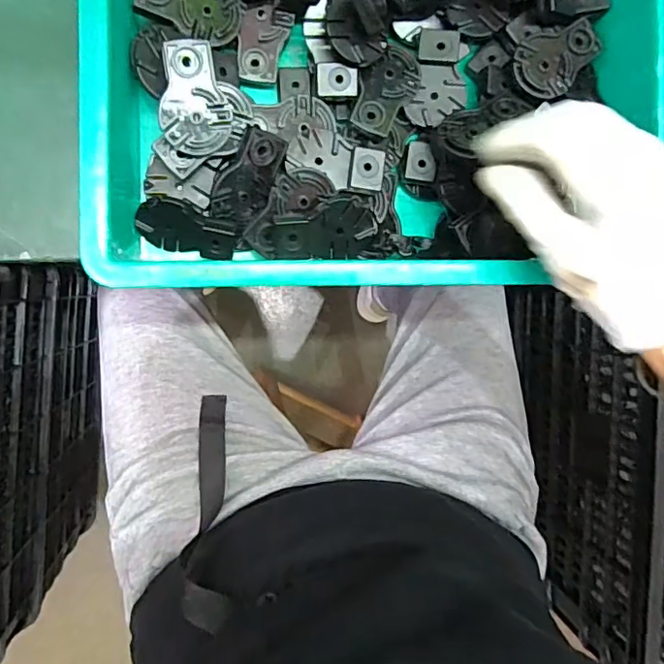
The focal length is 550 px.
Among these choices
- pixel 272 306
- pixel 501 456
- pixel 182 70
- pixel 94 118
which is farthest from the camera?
pixel 272 306

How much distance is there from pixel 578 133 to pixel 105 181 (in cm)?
23.9

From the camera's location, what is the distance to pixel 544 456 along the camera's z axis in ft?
2.644

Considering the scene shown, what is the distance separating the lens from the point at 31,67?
335 mm

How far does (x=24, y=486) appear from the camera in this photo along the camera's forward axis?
28.29 inches

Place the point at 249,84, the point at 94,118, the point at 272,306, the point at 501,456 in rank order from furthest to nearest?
1. the point at 272,306
2. the point at 501,456
3. the point at 249,84
4. the point at 94,118

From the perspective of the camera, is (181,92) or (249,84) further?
(249,84)

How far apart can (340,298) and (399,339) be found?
478 mm

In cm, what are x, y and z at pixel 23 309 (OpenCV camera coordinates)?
(-38.3, -3.1, 66.4)

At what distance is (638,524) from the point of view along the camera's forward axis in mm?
627

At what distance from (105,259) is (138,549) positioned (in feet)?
1.069

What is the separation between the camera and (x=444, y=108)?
1.182 feet

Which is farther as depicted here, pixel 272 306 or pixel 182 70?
pixel 272 306

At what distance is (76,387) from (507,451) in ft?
2.195

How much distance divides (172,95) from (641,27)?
289 millimetres

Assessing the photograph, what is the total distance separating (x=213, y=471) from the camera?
506 mm

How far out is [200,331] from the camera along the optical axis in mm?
594

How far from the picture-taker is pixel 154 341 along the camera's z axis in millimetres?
561

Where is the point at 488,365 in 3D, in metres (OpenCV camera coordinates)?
(0.164, 0.032, 0.598)

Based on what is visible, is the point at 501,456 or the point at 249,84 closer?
the point at 249,84

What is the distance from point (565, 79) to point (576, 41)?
2.9 cm

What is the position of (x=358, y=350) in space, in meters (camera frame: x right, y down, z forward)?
(0.050, 0.031, 1.128)

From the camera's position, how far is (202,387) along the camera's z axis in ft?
1.816
